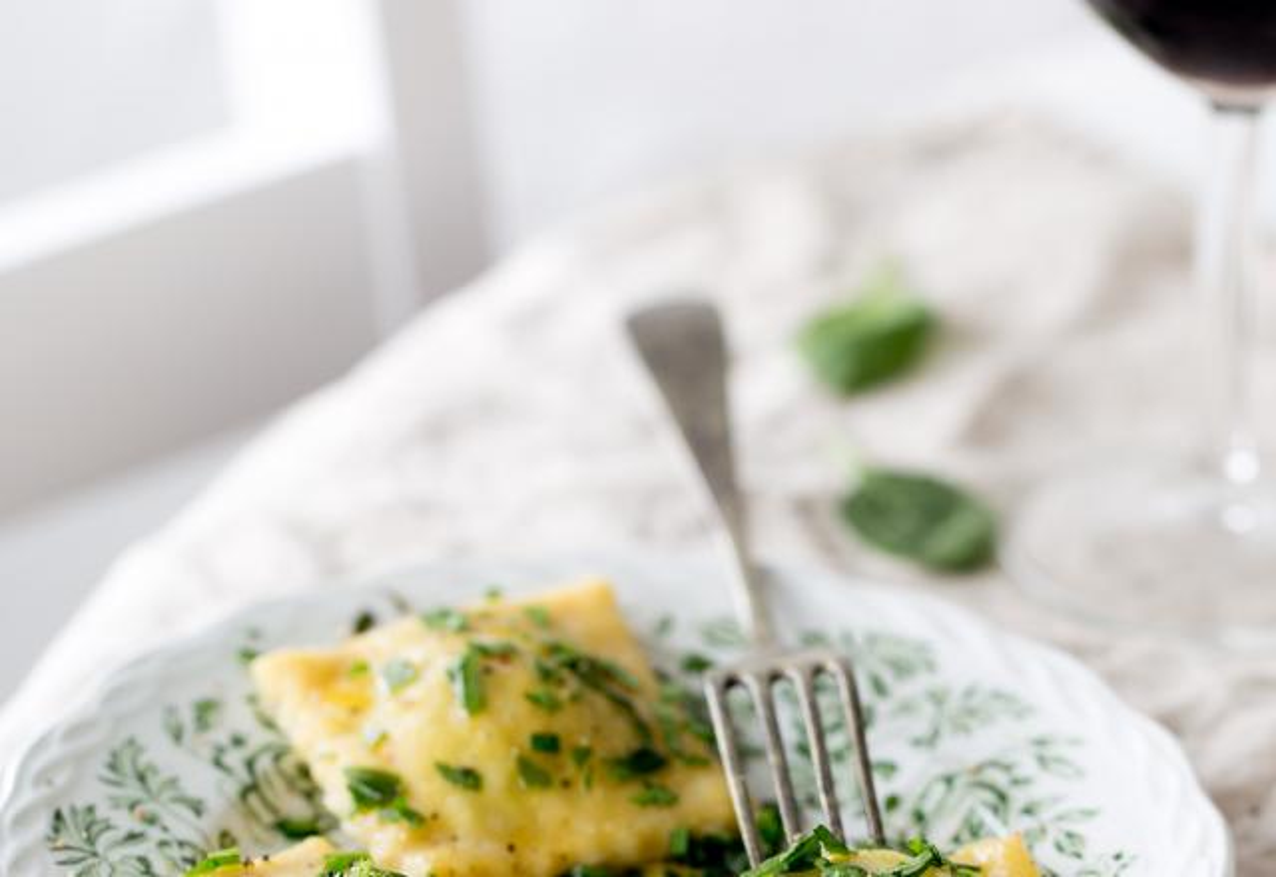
Euclidean the wine glass stem at [1233, 292]–the green leaf on tablecloth at [922, 519]	0.083 m
closer: the fork handle or the point at [1169, 202]	the fork handle
camera proximity the green leaf on tablecloth at [922, 519] vs the point at [114, 473]	the green leaf on tablecloth at [922, 519]
the fork handle at [706, 429] → the point at [1169, 202] length	0.224 m
